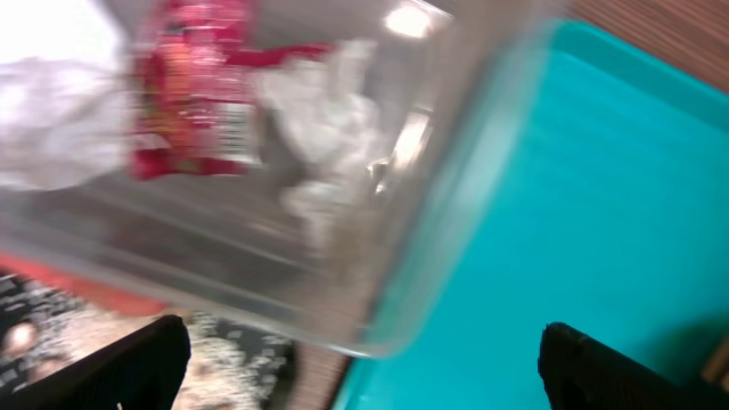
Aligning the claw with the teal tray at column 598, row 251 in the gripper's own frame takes 165 mm to the right and 71 mm down.
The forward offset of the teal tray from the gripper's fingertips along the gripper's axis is 149 mm.
